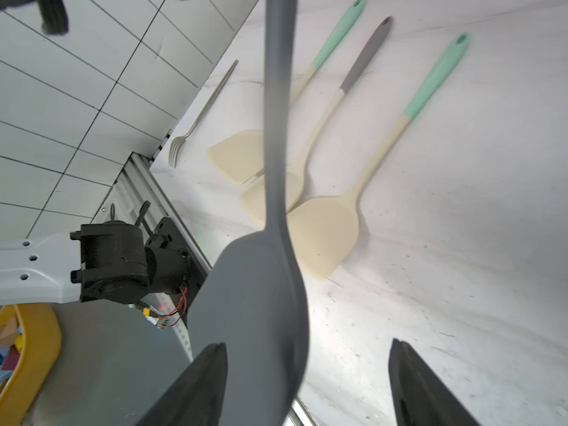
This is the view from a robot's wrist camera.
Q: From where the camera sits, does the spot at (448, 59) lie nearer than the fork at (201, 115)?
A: Yep
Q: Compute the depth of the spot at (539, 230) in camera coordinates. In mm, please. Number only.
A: 218
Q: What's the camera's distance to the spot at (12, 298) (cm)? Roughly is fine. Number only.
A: 28
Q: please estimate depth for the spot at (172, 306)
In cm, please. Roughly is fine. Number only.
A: 44
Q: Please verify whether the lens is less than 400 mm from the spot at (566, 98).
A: Yep
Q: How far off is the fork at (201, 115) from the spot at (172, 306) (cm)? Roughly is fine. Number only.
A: 32
